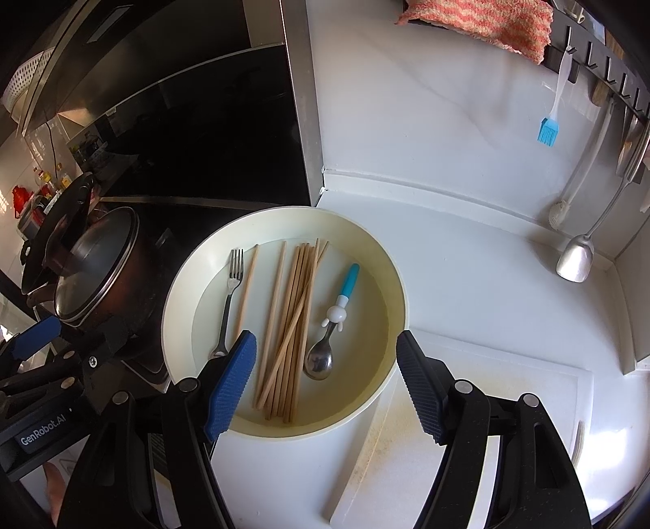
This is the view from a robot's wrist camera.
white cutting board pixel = (525, 376)
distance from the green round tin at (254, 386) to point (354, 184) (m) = can't see any green round tin
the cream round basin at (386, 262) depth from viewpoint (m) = 0.29
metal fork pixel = (229, 296)
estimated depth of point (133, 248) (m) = 0.24
